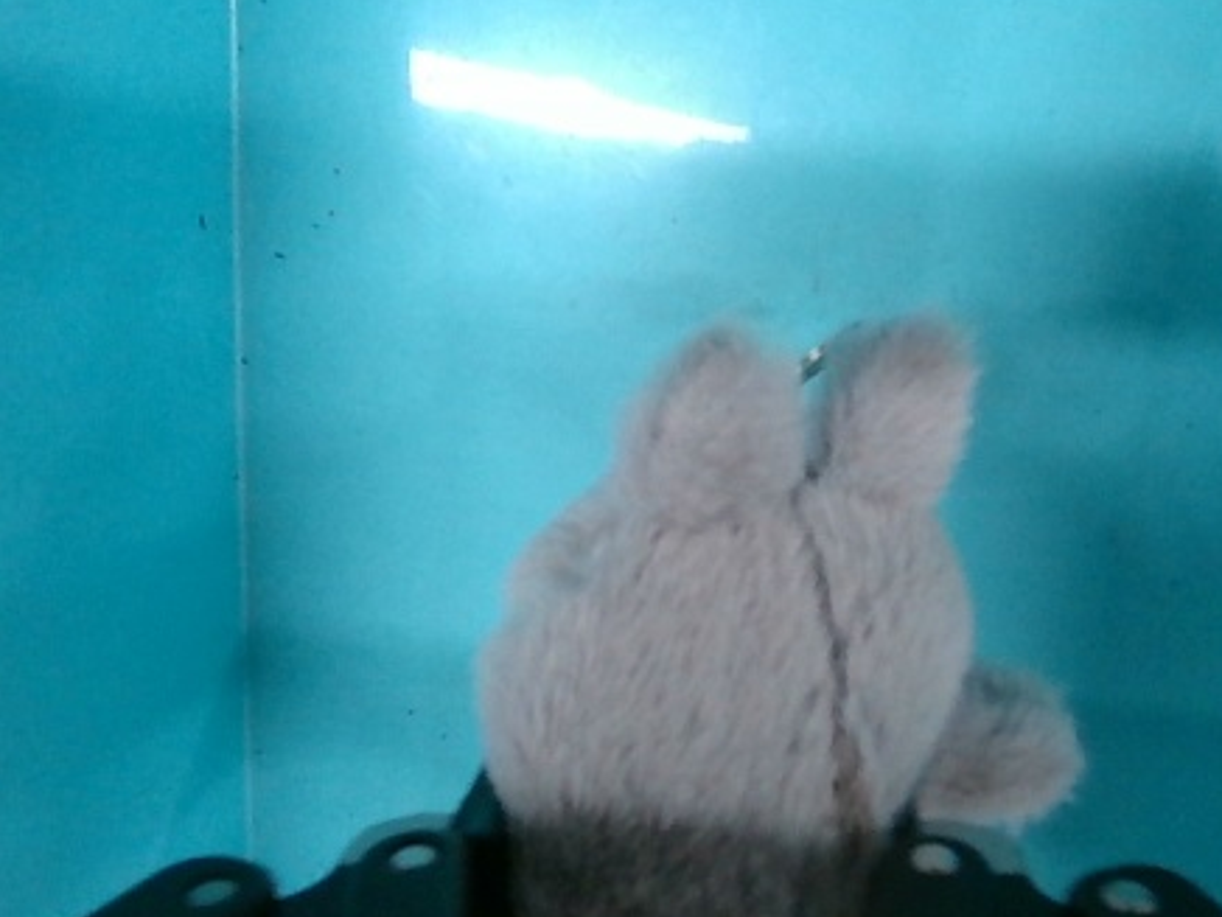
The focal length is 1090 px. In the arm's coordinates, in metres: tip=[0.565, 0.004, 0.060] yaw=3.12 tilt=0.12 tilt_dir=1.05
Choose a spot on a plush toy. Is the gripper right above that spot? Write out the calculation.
Plush toy: at (732, 680)
Where the gripper would land: (700, 809)
Offset right in the image ≈ 0.009 m
Offset up in the image ≈ 0.037 m
Image right, in the arm's axes = (cos(yaw), sin(yaw)) = (cos(3.12), sin(3.12)) = (-1.000, 0.022)
Image up, in the arm's axes = (-sin(yaw), cos(yaw)) = (-0.022, -1.000)
Move = offset right * image right + offset up * image up = 0.009 * (-1.000, 0.022) + 0.037 * (-0.022, -1.000) = (-0.010, -0.037) m
Goal = tip + move = (0.565, 0.004) + (-0.010, -0.037) = (0.555, -0.033) m
Distance to move = sqrt((-0.010)^2 + (-0.037)^2) = 0.038 m
Lined up (within 0.02 m)? 0.038 >= 0.02, so no
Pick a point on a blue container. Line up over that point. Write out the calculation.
Blue container: at (351, 77)
Where the gripper would land: (700, 809)
Offset right in the image ≈ -0.069 m
Offset up in the image ≈ 0.115 m
Image right, in the arm's axes = (cos(yaw), sin(yaw)) = (cos(3.12), sin(3.12)) = (-1.000, 0.022)
Image up, in the arm's axes = (-sin(yaw), cos(yaw)) = (-0.022, -1.000)
Move = offset right * image right + offset up * image up = -0.069 * (-1.000, 0.022) + 0.115 * (-0.022, -1.000) = (0.066, -0.117) m
Goal = tip + move = (0.565, 0.004) + (0.066, -0.117) = (0.631, -0.113) m
Distance to move = sqrt(0.066^2 + (-0.117)^2) = 0.134 m
Lined up before moving (within 0.02 m)? 0.134 >= 0.02, so no
